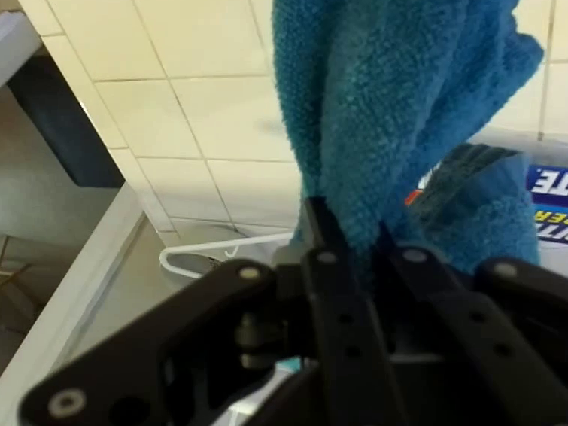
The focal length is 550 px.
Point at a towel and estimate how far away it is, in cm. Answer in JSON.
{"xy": [405, 59], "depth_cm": 13.6}
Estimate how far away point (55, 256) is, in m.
3.077
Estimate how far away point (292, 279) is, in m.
0.127
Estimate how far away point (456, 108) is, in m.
0.151
